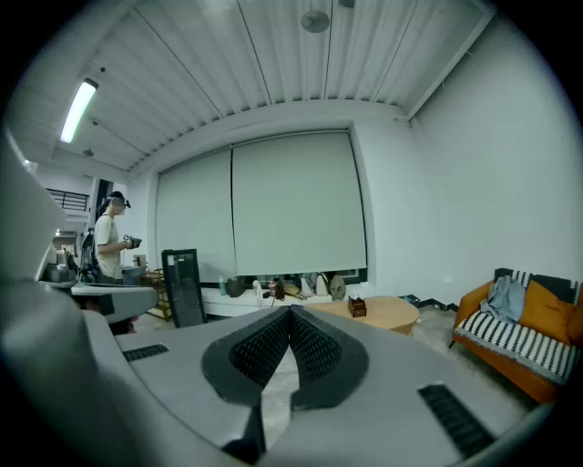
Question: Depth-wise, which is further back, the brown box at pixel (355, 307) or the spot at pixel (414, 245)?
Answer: the spot at pixel (414, 245)

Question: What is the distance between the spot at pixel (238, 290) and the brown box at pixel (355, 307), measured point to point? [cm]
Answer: 143 cm

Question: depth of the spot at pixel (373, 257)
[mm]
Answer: 1485 mm

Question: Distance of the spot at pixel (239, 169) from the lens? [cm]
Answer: 184 cm

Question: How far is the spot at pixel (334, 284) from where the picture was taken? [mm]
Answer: 1487 mm

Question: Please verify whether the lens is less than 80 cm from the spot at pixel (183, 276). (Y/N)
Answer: N

